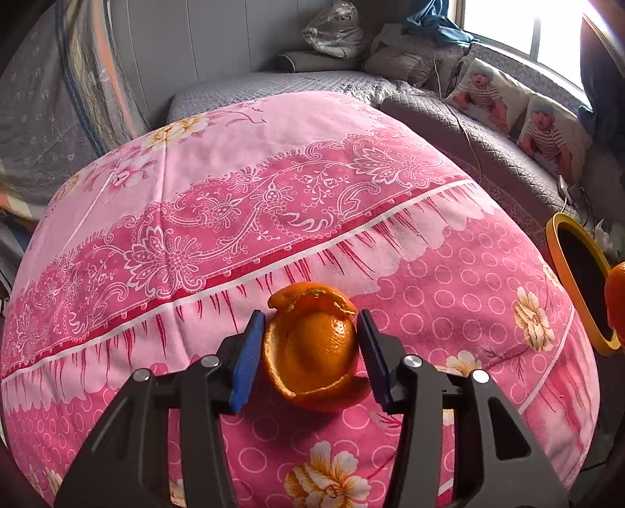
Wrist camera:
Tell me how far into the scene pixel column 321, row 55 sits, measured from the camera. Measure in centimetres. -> 124.9cm.
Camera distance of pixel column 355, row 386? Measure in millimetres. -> 88mm.
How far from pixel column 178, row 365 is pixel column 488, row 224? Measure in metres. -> 0.264m.
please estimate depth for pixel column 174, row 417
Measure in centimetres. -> 9.7cm.
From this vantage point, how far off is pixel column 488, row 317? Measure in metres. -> 0.125m.
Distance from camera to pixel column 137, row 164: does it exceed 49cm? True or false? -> False.
